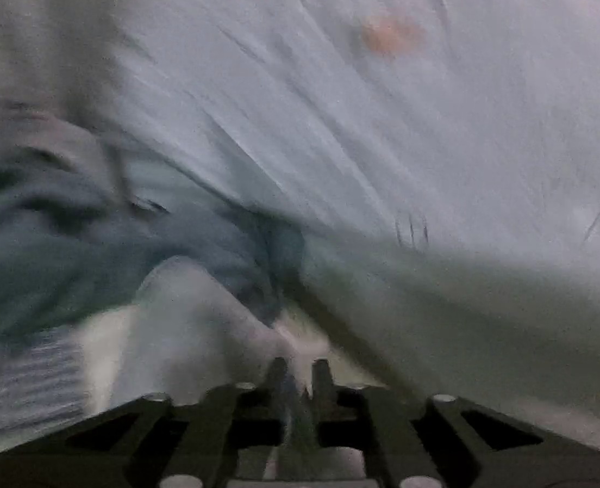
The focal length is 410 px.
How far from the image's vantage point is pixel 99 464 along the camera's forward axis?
2.30 inches

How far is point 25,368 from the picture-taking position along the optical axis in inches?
10.32

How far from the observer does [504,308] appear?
0.334 meters

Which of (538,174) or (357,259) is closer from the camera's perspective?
(538,174)

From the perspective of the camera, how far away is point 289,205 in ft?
1.420

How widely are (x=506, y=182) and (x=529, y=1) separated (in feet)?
0.559

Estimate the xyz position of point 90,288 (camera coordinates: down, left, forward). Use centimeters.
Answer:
(3.5, 17.7, 31.0)

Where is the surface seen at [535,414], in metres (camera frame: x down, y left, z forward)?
(0.166, -0.236, 0.330)

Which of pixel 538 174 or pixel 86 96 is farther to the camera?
pixel 86 96

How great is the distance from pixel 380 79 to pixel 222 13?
0.586ft

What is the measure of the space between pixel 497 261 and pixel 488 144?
0.103m

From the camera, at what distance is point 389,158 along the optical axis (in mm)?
370

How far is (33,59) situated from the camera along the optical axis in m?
0.344

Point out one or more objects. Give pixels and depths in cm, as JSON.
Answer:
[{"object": "crumpled grey-blue garment", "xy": [2, 257], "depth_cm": 23.4}]

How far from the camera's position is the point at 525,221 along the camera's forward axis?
1.023ft

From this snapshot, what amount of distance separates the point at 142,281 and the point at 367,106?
10.56 inches

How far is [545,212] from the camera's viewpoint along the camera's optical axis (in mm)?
301

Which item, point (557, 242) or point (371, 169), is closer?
point (557, 242)
